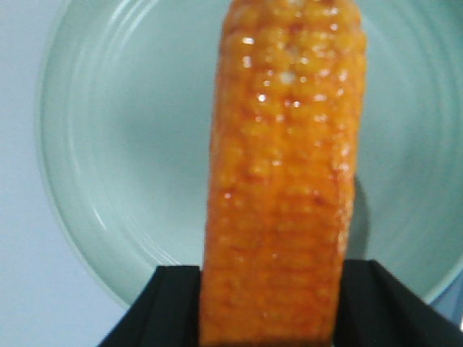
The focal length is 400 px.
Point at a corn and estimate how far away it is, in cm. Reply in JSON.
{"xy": [290, 76], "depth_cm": 8.1}
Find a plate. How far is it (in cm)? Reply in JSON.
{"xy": [125, 103], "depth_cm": 19.8}
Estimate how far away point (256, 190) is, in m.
0.084
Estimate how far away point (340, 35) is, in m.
0.082
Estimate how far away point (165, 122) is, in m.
0.195
